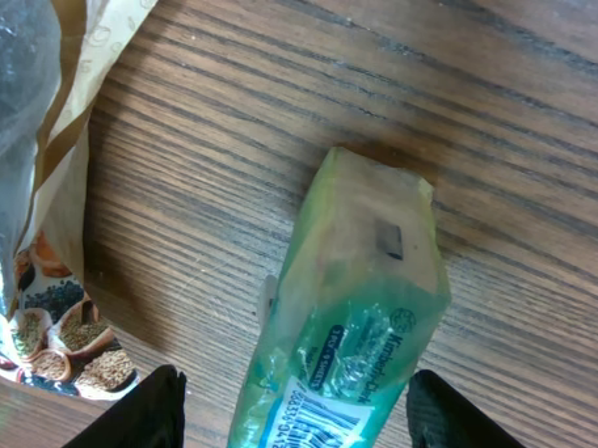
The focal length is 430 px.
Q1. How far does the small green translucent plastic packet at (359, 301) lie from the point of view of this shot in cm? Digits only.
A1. 6.8

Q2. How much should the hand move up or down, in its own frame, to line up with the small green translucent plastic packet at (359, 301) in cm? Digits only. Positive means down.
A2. -3.3

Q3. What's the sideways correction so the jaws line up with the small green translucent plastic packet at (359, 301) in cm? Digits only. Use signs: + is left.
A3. -0.9

